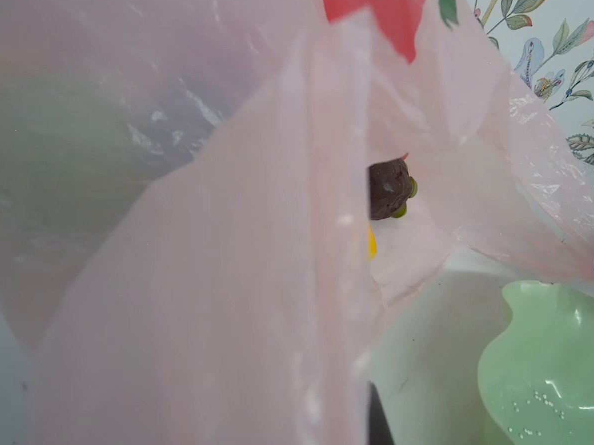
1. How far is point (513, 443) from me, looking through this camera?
5.4 in
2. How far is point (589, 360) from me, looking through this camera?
9.2 in
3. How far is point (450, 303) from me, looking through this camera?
10.4 in
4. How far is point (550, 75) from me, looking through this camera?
22.0 in
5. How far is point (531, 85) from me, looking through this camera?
22.6 in
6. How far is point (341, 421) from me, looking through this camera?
3.2 in
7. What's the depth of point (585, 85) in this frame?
22.4 in
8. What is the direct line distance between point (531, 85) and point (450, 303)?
21.5 in
